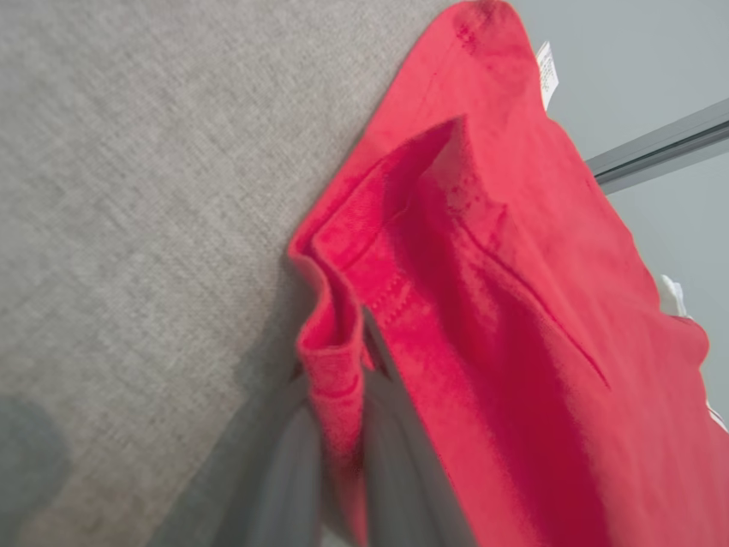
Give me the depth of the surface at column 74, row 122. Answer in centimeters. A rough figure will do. ~7 centimetres
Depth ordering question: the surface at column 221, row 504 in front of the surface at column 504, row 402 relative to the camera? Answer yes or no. Yes
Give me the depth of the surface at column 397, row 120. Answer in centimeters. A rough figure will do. ~13 centimetres
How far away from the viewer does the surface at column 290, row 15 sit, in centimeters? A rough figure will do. ~11 centimetres
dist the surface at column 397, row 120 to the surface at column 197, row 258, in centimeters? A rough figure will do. ~8 centimetres
